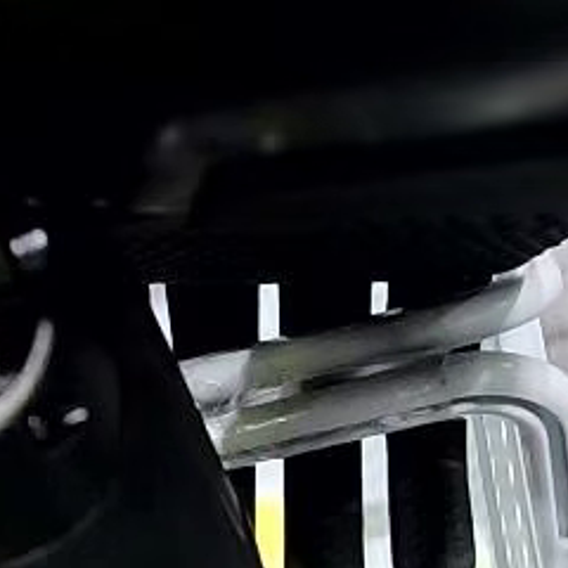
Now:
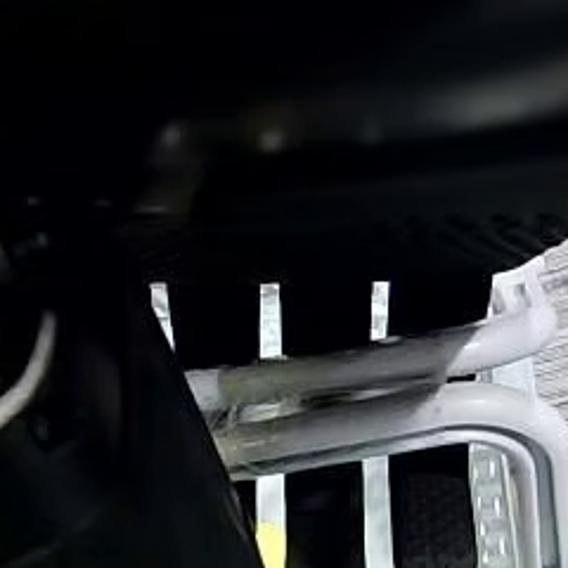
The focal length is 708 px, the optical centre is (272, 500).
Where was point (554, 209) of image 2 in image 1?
on the gripper
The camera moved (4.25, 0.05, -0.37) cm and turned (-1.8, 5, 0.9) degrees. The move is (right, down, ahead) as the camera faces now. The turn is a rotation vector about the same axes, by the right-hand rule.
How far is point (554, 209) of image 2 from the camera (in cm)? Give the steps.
Same point in image 1: it moves with the camera, so can't triangulate
Estimated depth ≈ 5.9 cm
